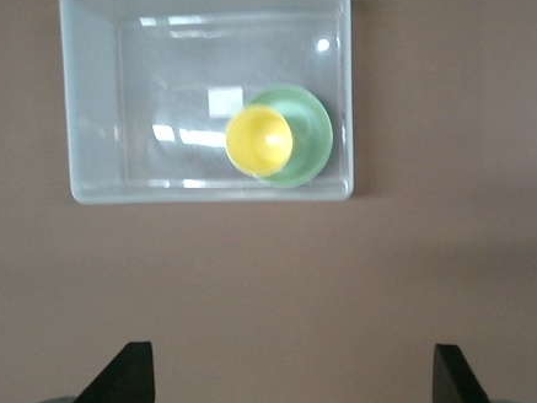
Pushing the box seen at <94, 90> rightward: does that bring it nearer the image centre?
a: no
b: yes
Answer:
b
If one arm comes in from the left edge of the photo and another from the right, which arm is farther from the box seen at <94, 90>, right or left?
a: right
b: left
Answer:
a
